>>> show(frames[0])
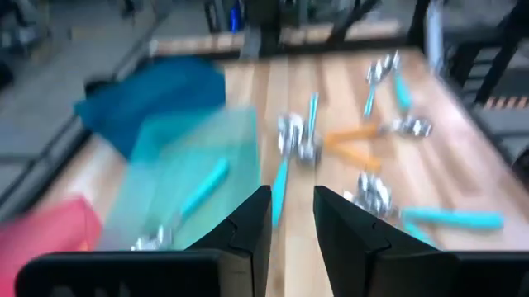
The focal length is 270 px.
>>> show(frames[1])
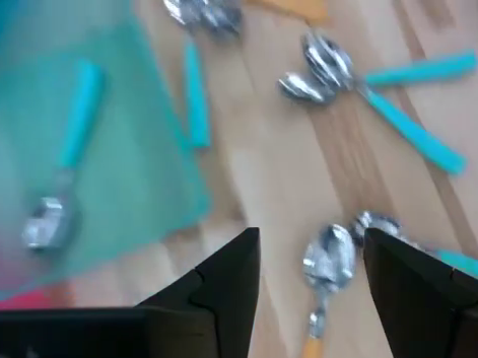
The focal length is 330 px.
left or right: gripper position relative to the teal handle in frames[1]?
Left
